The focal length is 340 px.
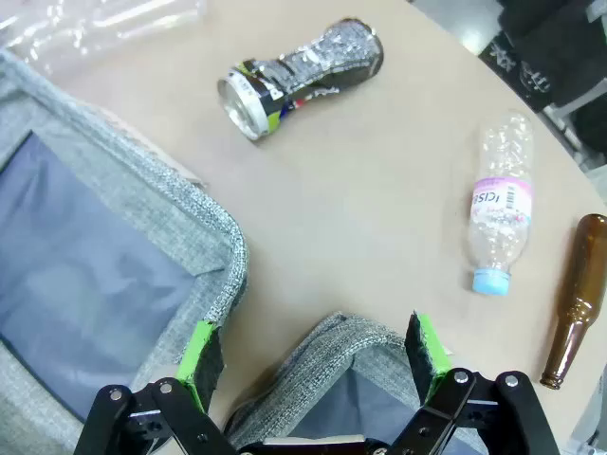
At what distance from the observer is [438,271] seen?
0.278 metres

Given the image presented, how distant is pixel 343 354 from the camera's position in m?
0.171

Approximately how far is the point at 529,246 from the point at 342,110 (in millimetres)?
229

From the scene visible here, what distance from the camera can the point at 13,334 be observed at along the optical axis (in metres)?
0.210

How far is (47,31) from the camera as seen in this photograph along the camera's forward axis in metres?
0.254

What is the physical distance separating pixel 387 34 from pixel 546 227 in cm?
26.3

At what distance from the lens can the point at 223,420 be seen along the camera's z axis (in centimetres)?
23.6

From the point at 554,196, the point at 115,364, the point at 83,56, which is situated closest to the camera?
the point at 115,364

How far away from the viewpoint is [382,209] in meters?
0.278

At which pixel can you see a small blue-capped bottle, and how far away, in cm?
[497,205], 25.3 cm

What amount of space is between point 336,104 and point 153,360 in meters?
0.257

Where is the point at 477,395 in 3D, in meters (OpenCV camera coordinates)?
(0.055, 0.052, 0.092)

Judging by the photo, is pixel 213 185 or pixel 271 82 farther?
pixel 213 185

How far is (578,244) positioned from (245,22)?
415mm

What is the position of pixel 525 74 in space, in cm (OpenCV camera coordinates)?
(66.2, -47.7, 79.8)

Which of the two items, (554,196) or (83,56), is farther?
(554,196)

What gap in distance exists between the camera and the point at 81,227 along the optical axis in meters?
0.236

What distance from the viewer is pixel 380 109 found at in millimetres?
291
